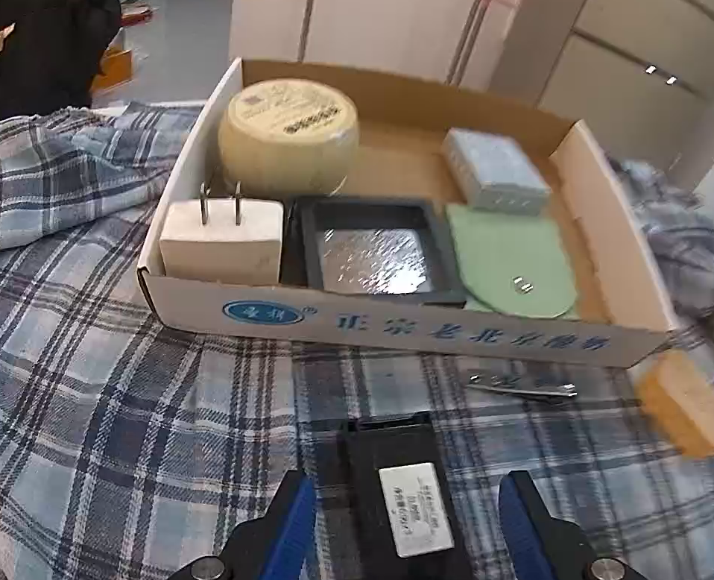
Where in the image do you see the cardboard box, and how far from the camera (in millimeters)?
[408, 326], 179 millimeters

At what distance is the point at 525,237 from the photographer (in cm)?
24.8

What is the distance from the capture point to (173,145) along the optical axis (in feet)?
0.873

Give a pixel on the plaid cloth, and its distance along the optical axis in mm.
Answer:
[36, 382], 159 mm

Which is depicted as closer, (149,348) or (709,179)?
(149,348)

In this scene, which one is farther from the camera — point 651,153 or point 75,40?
point 651,153

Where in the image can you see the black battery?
[405,516]

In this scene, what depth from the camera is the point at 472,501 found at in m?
0.159

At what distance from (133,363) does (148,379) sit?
0.011 m

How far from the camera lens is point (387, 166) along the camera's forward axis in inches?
10.86

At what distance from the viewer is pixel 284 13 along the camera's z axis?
1.344 metres

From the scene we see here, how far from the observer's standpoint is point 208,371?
6.83 inches

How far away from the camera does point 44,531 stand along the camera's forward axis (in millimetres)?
120

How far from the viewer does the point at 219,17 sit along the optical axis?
2459 millimetres

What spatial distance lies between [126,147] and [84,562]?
0.235 m

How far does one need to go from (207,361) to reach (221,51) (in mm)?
2390

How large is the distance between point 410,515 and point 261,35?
164.8cm

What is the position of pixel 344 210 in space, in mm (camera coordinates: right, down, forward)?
(-6, -40, 226)

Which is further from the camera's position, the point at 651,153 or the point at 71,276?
the point at 651,153

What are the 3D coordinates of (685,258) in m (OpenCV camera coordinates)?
(0.215, -0.030, 0.247)
